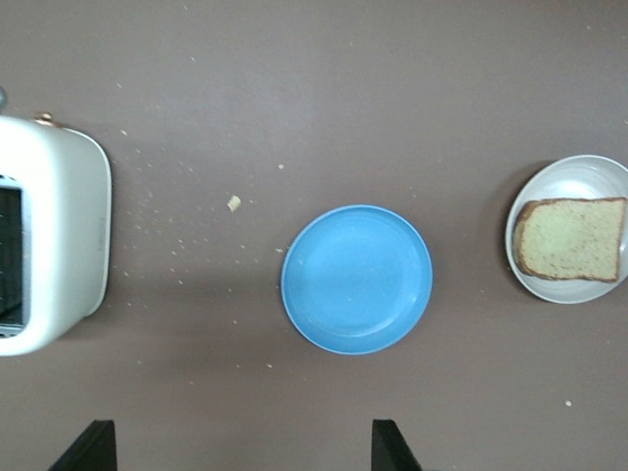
### If the photo were mistakenly rotated 180 degrees and then flipped left-to-right, which side of centre would the toaster be on, right or left?
left

### If the photo were mistakenly rotated 180 degrees and then flipped left-to-right, which side of centre would the toaster be on, right or left?
left

